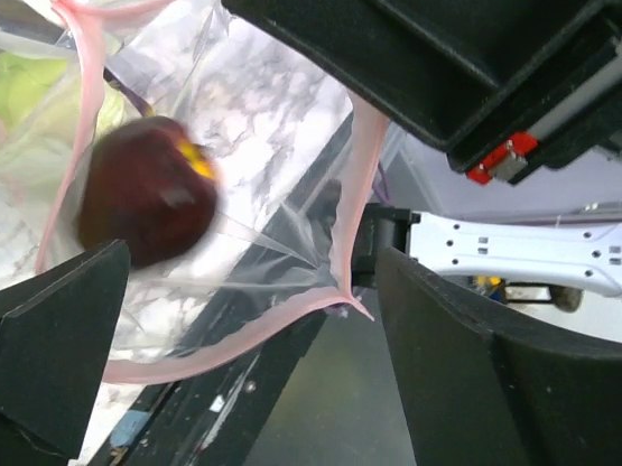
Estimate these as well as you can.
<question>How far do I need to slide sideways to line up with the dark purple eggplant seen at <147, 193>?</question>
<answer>Left by 46 mm.</answer>
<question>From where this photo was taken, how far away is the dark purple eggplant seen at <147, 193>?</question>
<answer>Around 191 mm.</answer>
